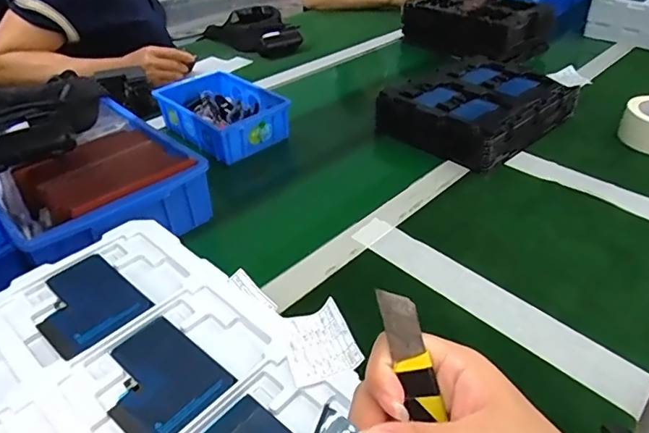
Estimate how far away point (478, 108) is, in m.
0.782
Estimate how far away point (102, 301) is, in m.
0.386
